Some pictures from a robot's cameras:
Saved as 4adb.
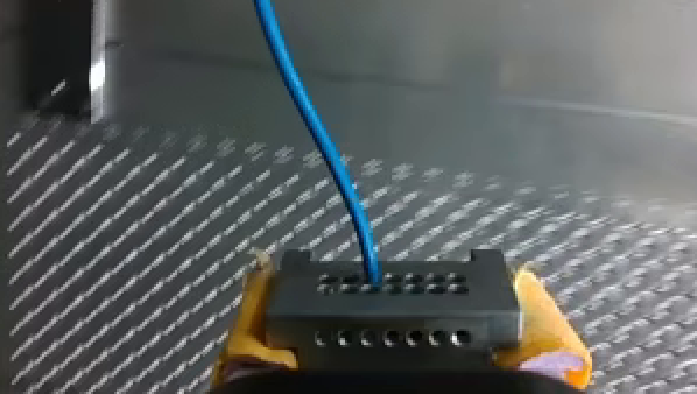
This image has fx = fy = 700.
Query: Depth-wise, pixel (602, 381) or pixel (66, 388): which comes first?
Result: pixel (602, 381)
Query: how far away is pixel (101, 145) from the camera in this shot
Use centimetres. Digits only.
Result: 48.8
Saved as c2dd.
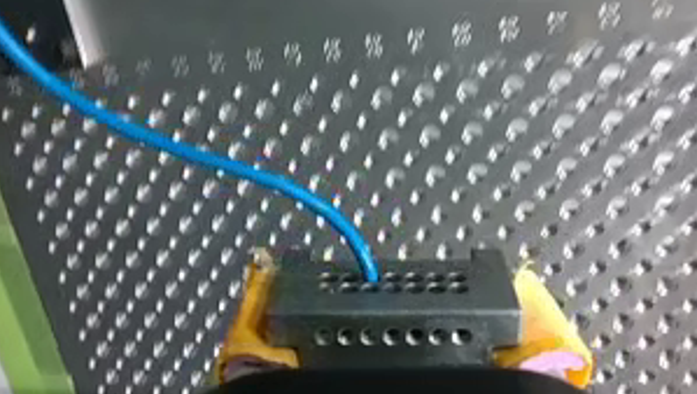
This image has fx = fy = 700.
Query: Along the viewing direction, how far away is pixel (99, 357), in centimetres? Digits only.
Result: 44.0
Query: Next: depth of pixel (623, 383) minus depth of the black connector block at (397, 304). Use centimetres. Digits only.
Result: 23.1
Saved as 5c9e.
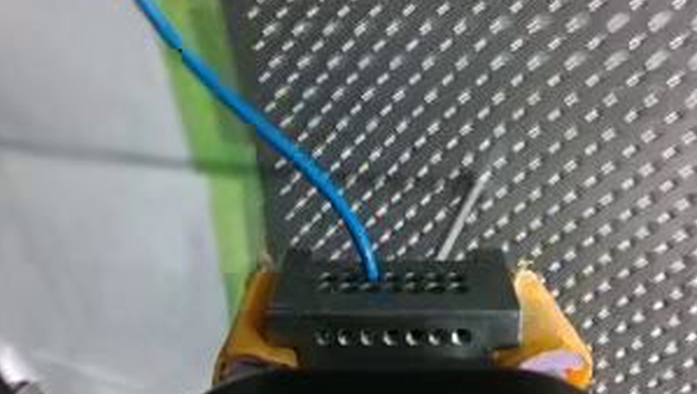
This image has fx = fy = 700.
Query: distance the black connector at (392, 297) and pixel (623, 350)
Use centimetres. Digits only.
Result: 37.9
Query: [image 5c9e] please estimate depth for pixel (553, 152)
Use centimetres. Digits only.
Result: 39.9
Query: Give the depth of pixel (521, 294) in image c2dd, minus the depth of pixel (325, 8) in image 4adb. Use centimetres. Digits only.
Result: -31.4
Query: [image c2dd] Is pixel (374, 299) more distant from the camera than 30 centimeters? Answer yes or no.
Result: no
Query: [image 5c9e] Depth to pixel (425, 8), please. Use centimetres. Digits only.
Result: 39.0
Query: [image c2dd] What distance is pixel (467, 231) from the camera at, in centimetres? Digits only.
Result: 33.7
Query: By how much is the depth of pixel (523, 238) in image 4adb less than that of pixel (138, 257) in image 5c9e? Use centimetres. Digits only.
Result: 12.7
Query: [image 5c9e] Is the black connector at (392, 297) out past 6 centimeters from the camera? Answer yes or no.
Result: yes
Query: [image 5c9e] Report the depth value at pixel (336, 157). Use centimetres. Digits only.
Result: 45.5
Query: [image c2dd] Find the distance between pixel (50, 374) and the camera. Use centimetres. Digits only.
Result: 45.9
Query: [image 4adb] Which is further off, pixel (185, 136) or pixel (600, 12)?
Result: pixel (185, 136)
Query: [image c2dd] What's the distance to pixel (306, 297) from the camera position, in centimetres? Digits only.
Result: 11.4
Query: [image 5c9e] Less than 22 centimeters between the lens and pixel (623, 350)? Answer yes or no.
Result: no
